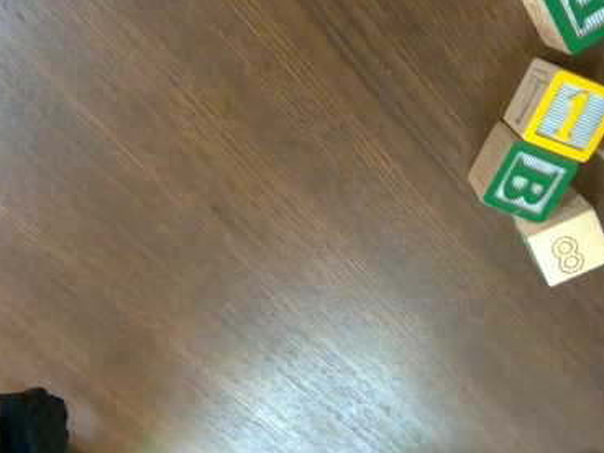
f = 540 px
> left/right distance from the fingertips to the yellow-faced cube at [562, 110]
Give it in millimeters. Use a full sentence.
The side-to-side move that centers the gripper on the yellow-faced cube at [562, 110] is 92 millimeters to the right.
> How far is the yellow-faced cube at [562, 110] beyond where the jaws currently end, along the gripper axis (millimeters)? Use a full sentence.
Counting only the direction the gripper points, the yellow-faced cube at [562, 110] is ahead of the jaw tips by 137 millimeters.
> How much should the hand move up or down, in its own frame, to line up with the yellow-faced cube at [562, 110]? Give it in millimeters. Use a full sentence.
The up/down move of the end effector in its own frame that lines it up with the yellow-faced cube at [562, 110] is 22 millimeters up.
